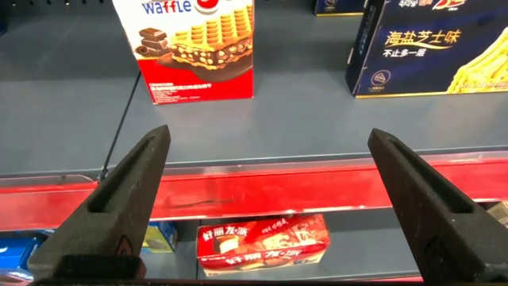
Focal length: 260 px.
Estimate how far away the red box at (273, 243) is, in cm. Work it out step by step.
Real span ≈ 24.1 cm
Edges: (196, 252), (329, 237)
Span in the image = √((329 − 196)² + (252 − 237)²) = 134 px
Depth = focal length × real span / span in the image = 260 × 24.1 / 134 = 46.8 cm
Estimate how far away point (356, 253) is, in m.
0.556
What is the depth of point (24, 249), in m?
0.443
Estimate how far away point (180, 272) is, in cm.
53.5
